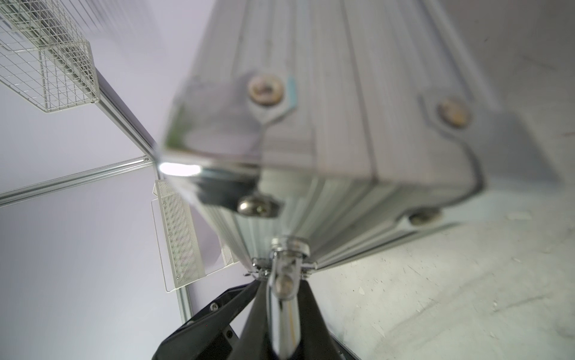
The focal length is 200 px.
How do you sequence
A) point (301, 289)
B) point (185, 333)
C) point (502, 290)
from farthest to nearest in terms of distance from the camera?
point (185, 333)
point (502, 290)
point (301, 289)

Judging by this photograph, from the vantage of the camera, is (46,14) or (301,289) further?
(46,14)

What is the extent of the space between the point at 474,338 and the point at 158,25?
0.67 m

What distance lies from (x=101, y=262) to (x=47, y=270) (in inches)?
6.75

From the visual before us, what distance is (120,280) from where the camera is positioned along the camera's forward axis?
0.70 m

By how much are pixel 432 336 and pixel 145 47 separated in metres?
0.69

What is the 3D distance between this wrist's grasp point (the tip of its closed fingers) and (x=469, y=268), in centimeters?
13.0

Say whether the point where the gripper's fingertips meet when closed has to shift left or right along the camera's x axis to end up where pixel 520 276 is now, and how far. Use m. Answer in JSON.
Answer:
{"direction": "right", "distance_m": 0.129}

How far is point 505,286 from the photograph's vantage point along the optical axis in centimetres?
11.8

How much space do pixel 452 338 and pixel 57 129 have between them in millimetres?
943

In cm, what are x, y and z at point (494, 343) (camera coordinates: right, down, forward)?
(13.9, 10.2, 13.3)

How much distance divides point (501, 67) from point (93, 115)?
32.61 inches

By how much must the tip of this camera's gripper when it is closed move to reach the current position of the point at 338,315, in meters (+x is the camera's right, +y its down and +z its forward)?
(0.115, 0.218, 0.327)

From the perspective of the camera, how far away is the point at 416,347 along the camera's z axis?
0.688 feet

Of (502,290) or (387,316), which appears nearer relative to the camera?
(502,290)

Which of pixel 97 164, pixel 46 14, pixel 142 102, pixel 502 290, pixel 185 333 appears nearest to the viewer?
pixel 502 290

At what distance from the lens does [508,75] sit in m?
0.09

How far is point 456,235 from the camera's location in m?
0.14

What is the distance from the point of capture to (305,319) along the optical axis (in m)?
0.07

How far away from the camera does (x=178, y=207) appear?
0.70m

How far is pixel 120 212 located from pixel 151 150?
251 mm

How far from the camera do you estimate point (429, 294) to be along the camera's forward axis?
0.568ft

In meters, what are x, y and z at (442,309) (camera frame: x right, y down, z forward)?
(0.130, 0.100, 0.165)

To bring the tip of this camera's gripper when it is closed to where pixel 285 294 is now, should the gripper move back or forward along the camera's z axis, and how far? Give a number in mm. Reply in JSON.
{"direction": "back", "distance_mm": 35}

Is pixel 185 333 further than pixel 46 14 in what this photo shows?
No

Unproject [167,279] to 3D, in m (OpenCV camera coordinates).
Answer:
(-0.410, 0.336, 0.710)

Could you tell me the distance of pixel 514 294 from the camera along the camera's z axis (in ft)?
0.38
